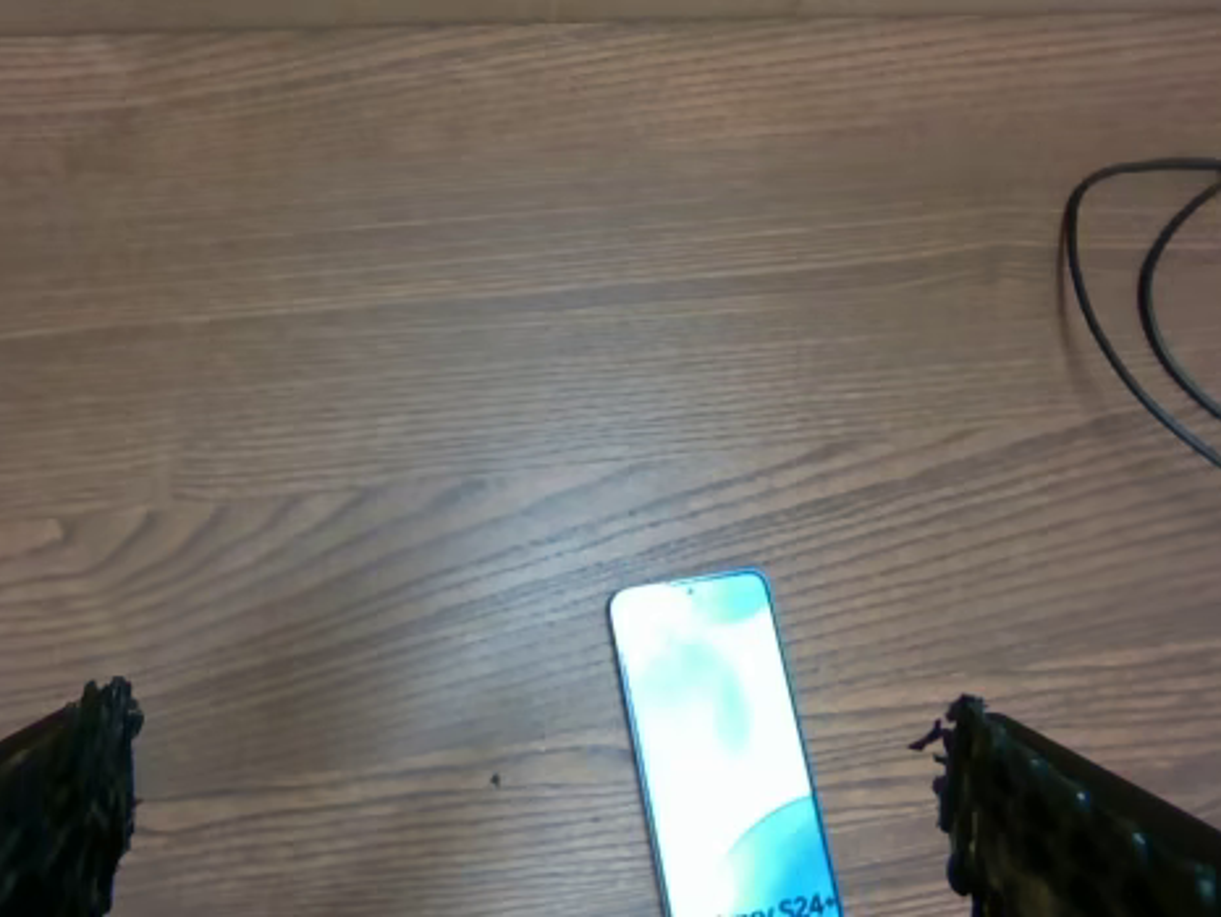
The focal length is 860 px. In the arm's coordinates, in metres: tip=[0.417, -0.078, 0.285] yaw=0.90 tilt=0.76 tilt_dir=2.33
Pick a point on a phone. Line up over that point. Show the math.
Phone: at (734, 810)
Spot straight below the gripper: (453, 714)
Error right in the picture ≈ 0.122 m
Error up in the picture ≈ -0.040 m
Picture right, in the arm's axes = (cos(yaw), sin(yaw)) = (cos(0.90), sin(0.90)) = (0.622, 0.783)
Picture up, in the arm's axes = (-sin(yaw), cos(yaw)) = (-0.783, 0.622)
Move = error right × picture right + error up × picture up = 0.122 × (0.622, 0.783) + (-0.040) × (-0.783, 0.622) = (0.107, 0.071) m
Target = tip + move = (0.417, -0.078) + (0.107, 0.071) = (0.524, -0.007) m
Length of the move = √(0.107² + 0.071²) = 0.128 m
Lined up before the move (within 0.02 m)? 0.128 ≥ 0.02, so no
